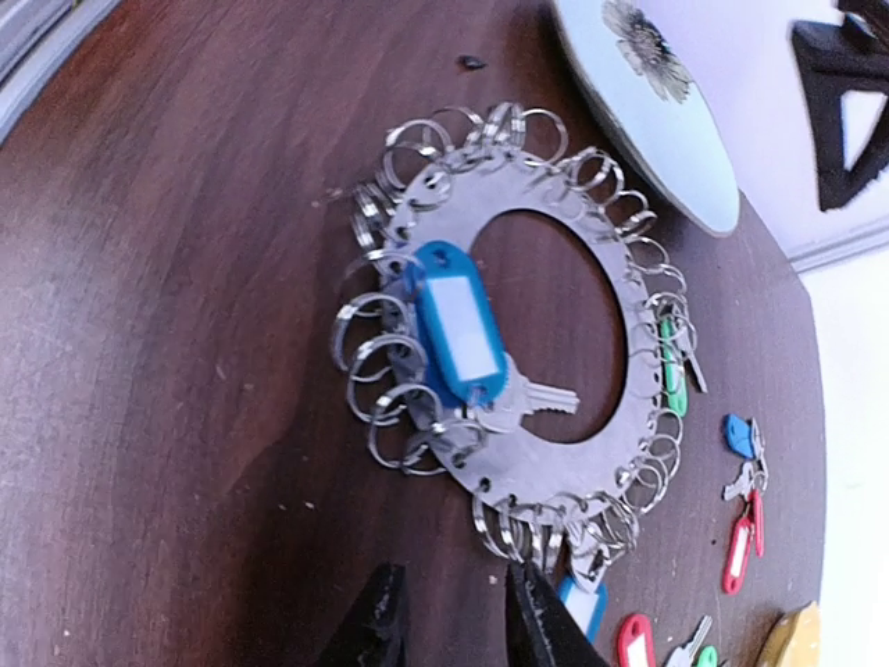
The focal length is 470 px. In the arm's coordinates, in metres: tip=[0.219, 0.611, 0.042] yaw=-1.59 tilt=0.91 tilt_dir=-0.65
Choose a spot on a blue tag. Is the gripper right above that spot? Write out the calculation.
Blue tag: pixel (739, 431)
Where the gripper would land: (397, 564)
Offset right in the image ≈ 0.234 m
Offset up in the image ≈ 0.035 m
Image right, in the arm's axes = (cos(yaw), sin(yaw)) = (cos(-1.59), sin(-1.59)) = (-0.019, -1.000)
Image up, in the arm's axes = (-sin(yaw), cos(yaw)) = (1.000, -0.019)
Move = offset right · image right + offset up · image up = 0.234 · (-0.019, -1.000) + 0.035 · (1.000, -0.019) = (0.031, -0.235) m
Goal = tip + move = (0.219, 0.611) + (0.031, -0.235) = (0.250, 0.376) m
Length of the move = √(0.031² + (-0.235)²) = 0.237 m
Lined up (within 0.02 m)? 0.237 ≥ 0.02, so no
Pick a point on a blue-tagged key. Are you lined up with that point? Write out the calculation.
Blue-tagged key: pixel (454, 313)
Where the gripper would land: (397, 564)
Offset right in the image ≈ 0.013 m
Offset up in the image ≈ 0.067 m
Image right, in the arm's axes = (cos(yaw), sin(yaw)) = (cos(-1.59), sin(-1.59)) = (-0.019, -1.000)
Image up, in the arm's axes = (-sin(yaw), cos(yaw)) = (1.000, -0.019)
Move = offset right · image right + offset up · image up = 0.013 · (-0.019, -1.000) + 0.067 · (1.000, -0.019) = (0.067, -0.014) m
Goal = tip + move = (0.219, 0.611) + (0.067, -0.014) = (0.286, 0.597) m
Length of the move = √(0.067² + (-0.014)²) = 0.068 m
Lined up (within 0.02 m)? 0.068 ≥ 0.02, so no
